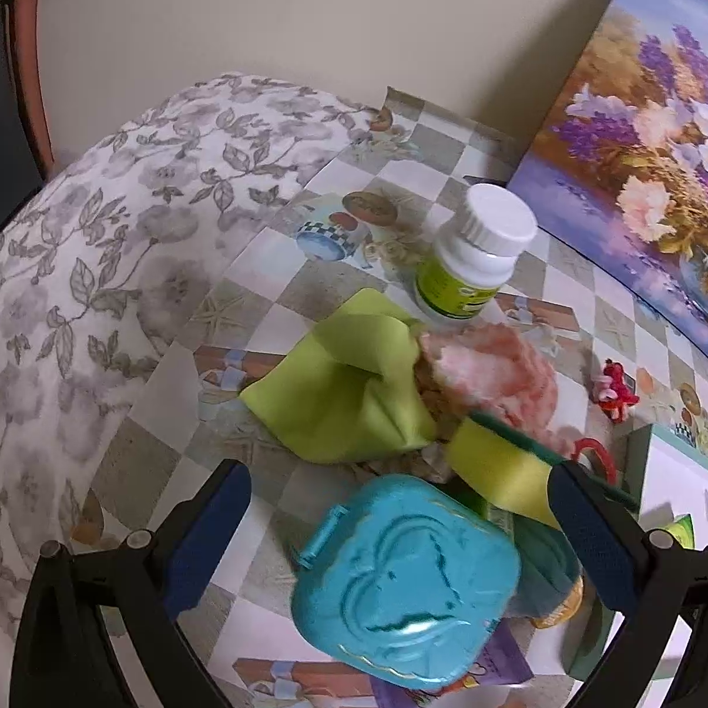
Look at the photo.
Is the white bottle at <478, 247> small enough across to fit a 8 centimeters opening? yep
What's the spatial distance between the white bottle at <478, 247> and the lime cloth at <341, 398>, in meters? Close to 0.128 meters.
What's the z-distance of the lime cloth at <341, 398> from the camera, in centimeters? Approximately 23.0 centimeters.
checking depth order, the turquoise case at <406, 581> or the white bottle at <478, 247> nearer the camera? I'd say the turquoise case.
